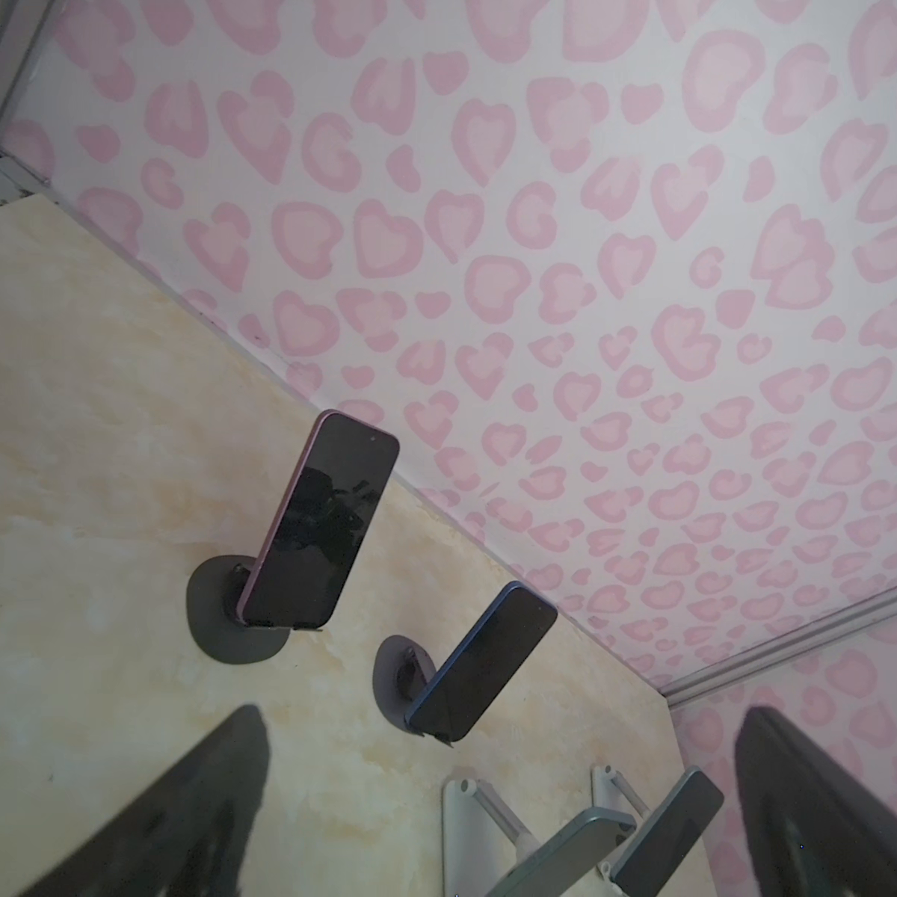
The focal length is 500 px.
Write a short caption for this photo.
Phones on stands beside a patterned wall

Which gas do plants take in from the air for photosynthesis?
Carbon dioxide

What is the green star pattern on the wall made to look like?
It's not green stars; the wall has pink hearts.

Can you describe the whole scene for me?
Several phones are propped on stands on a cream, marbled-looking surface. Behind them is a pale wall covered in pink heart shapes, and the view is tilted. Two dark, blurry gripper fingers show near the bottom of the picture.

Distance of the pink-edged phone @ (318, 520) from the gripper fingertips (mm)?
288

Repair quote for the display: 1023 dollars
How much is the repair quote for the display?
1023 dollars

